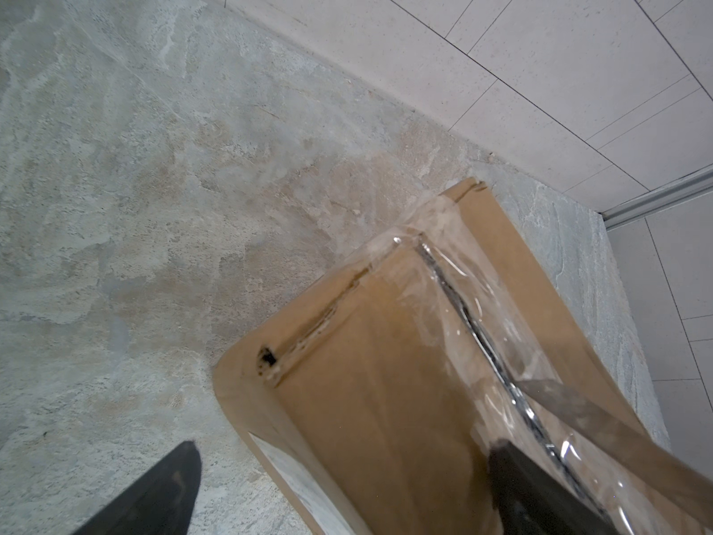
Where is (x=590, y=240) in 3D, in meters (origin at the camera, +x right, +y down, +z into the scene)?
(0.440, -0.045, 0.589)

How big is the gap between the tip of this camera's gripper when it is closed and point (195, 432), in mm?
140

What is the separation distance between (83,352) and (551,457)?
0.777 ft

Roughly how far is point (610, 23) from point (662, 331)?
51.9 centimetres

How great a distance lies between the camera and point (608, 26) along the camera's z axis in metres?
0.37

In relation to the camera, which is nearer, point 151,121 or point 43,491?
point 43,491

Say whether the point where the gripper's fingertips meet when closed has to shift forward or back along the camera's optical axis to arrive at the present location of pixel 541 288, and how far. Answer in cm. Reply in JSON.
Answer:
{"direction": "forward", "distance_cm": 4.4}

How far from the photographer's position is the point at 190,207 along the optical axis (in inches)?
8.90

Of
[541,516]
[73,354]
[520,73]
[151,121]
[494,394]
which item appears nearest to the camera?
[541,516]

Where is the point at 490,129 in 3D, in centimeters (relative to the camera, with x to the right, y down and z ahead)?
(20.9, -20.2, 49.2)

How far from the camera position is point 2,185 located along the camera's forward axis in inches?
6.82

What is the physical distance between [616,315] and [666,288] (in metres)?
0.15

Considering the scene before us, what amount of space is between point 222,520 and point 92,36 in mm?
342

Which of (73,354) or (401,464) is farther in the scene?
(73,354)

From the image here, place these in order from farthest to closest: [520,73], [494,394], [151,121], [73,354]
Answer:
[520,73] > [151,121] > [73,354] > [494,394]

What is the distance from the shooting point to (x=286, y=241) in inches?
10.19

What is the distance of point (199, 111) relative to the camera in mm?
258

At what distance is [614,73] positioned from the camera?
1.380 feet

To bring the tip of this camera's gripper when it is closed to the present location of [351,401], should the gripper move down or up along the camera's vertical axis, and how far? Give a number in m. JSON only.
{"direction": "up", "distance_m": 0.024}

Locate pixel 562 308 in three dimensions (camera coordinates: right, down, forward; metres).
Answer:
(0.093, 0.018, 0.139)

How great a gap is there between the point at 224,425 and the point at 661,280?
31.33 inches

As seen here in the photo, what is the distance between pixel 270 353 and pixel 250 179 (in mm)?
222

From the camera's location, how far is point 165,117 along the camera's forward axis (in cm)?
24.0

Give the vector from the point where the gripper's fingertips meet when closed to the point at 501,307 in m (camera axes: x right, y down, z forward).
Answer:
(0.058, -0.042, 0.020)

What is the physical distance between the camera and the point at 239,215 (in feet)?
0.80

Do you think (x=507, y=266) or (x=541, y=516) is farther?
(x=507, y=266)

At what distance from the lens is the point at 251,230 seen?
24.5cm
